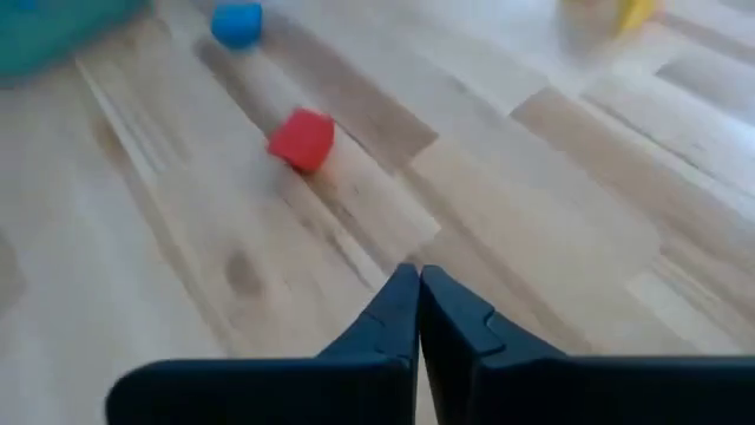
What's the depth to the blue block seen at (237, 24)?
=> I'd estimate 31.4 centimeters.
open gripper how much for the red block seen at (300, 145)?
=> Looks like 3.4 centimeters.
